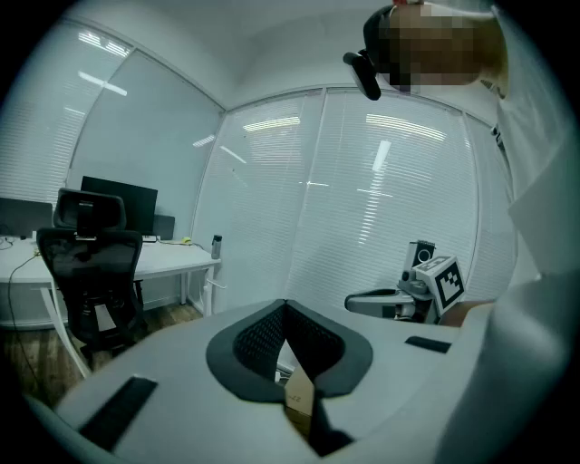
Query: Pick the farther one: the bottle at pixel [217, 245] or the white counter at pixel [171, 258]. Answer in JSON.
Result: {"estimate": "bottle"}
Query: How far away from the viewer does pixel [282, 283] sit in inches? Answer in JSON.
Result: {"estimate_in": 36.5}
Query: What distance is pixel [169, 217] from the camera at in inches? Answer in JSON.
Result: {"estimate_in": 42.4}
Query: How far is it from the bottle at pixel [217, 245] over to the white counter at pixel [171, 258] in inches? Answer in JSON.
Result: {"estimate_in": 14.4}
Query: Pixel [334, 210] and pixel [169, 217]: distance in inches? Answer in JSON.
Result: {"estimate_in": 57.0}
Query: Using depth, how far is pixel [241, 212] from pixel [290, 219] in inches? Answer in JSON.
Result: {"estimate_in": 17.4}
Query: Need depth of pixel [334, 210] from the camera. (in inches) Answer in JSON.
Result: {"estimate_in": 31.9}
